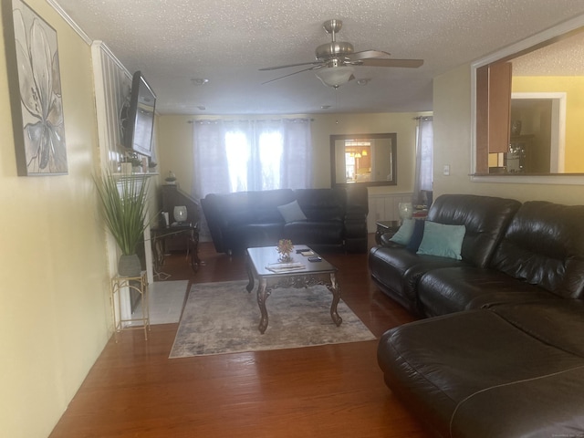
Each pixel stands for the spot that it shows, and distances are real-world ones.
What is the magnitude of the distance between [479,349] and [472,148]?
2.86 metres

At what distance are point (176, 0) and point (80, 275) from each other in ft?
5.96

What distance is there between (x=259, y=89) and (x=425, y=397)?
13.7 ft

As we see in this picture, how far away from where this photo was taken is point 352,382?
7.86 feet

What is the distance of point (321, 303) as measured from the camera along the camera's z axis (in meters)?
3.81

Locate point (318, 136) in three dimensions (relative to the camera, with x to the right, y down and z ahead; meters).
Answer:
(0.50, -1.54, 7.41)

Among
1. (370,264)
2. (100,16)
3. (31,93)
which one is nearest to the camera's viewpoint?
(31,93)

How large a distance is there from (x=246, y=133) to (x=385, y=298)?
433 cm

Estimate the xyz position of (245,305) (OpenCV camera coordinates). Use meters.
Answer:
(-0.44, 0.83, 3.81)

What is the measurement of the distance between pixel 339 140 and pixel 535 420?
6.50 m

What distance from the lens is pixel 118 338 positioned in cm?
314

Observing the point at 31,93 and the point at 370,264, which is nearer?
the point at 31,93

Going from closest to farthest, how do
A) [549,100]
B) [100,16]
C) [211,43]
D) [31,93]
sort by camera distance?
[31,93], [100,16], [211,43], [549,100]

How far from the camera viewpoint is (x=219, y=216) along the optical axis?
594cm

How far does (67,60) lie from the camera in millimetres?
2537

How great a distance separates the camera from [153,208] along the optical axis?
19.7ft

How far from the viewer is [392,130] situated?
24.8 feet

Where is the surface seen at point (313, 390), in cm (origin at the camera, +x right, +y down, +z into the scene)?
(13, 100, 233)

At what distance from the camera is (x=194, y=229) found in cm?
531

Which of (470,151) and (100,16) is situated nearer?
(100,16)

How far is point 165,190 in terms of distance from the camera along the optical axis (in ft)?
21.0

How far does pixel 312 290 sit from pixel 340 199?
2.64 meters
